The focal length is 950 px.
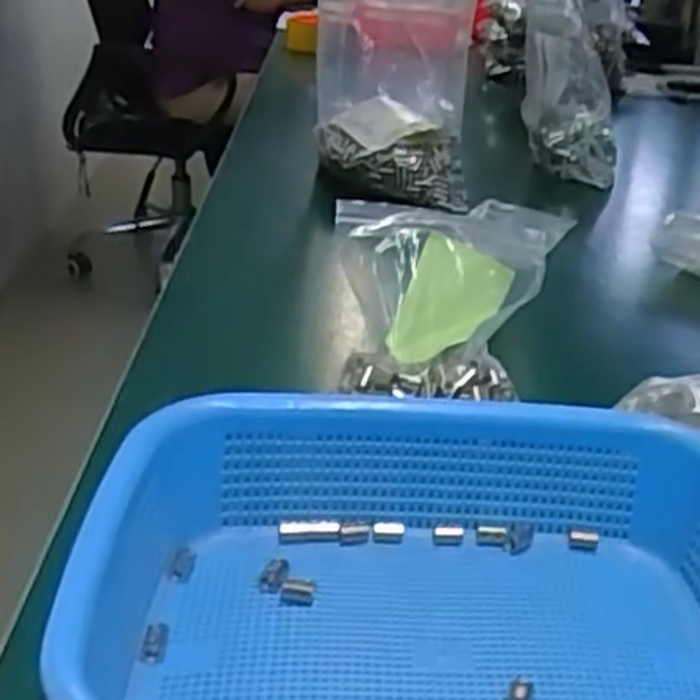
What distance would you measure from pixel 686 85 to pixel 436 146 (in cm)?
82.3

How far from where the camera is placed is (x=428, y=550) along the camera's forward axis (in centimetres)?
48.6

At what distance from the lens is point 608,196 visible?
3.446 feet

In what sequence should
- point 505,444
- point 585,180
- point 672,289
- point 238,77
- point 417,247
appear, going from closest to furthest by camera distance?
point 505,444
point 417,247
point 672,289
point 585,180
point 238,77

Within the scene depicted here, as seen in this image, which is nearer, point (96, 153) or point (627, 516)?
point (627, 516)

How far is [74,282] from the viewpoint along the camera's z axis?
2.843 meters

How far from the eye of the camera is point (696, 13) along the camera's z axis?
5.905 ft

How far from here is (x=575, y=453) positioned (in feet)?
1.561

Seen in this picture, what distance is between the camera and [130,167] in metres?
2.499

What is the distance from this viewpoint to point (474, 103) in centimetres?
164.6

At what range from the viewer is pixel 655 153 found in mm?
1323

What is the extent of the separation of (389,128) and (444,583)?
587mm

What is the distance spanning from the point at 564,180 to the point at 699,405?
631mm

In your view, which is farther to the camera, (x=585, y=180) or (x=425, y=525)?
(x=585, y=180)

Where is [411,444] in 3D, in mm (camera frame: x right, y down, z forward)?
(31, 47, 479)

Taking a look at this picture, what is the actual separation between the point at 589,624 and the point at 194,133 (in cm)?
216.4

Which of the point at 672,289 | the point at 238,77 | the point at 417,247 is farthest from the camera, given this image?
the point at 238,77

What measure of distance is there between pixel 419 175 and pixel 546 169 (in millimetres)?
221

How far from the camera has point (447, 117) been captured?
3.239 feet

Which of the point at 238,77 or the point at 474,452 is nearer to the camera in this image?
the point at 474,452

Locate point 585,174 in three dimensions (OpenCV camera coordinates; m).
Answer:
(0.274, -0.205, 1.076)

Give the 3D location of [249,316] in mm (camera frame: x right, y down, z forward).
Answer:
(-77, -27, 747)

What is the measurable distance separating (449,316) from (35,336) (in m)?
1.787
